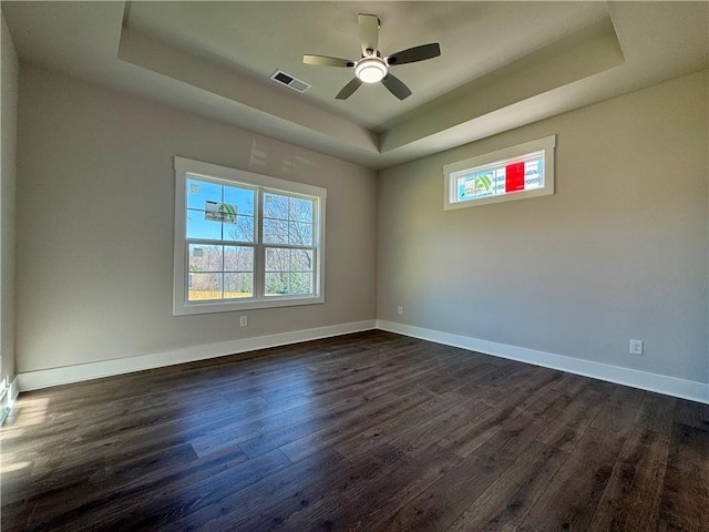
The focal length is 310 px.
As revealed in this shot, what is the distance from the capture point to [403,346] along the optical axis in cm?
427

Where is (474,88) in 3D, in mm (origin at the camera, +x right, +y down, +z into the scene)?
(1338, -1979, 3408)

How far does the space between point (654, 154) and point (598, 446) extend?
2.65m

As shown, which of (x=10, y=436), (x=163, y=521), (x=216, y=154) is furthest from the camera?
(x=216, y=154)

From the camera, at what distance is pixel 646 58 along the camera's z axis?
2469 millimetres

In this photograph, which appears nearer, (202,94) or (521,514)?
(521,514)

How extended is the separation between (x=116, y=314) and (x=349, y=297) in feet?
10.2

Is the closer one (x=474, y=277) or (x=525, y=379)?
(x=525, y=379)

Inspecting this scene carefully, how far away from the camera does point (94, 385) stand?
2.79 metres

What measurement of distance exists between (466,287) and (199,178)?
12.2 feet

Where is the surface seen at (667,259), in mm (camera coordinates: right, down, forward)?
(2836, -55, 2775)

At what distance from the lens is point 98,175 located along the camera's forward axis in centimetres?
299

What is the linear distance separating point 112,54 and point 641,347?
535 centimetres

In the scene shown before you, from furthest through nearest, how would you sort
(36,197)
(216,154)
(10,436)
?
(216,154), (36,197), (10,436)

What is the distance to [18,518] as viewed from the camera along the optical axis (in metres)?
1.32

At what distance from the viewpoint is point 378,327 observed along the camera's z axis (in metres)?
5.51

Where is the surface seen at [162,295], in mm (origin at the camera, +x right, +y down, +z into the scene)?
(-2098, 320, 3344)

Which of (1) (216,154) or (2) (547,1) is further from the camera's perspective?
(1) (216,154)

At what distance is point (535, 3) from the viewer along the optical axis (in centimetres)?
230

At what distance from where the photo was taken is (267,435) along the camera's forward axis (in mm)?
2008

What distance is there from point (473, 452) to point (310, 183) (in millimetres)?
3874

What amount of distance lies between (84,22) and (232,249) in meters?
2.33

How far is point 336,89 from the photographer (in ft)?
11.3
